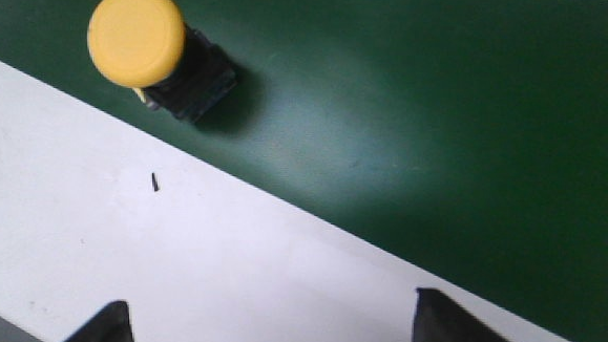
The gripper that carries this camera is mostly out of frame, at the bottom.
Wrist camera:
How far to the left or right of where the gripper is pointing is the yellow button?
Probably 5.1 centimetres to the left.
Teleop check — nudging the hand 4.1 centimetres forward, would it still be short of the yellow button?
yes
